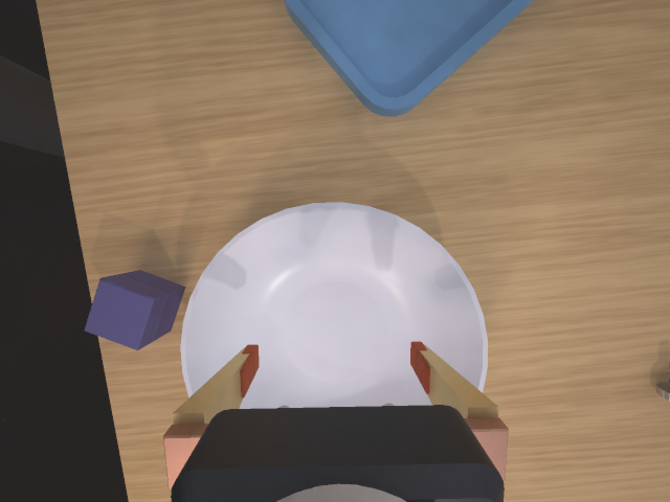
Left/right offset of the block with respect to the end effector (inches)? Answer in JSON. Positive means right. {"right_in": -5.1}
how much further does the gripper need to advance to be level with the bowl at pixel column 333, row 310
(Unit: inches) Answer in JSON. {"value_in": 1.9}
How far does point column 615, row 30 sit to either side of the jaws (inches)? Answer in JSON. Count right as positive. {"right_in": 7.7}
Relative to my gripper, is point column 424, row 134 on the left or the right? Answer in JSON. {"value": "right"}
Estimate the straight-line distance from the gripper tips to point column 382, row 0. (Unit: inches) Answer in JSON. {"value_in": 9.4}
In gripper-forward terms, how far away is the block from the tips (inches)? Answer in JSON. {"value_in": 0.8}
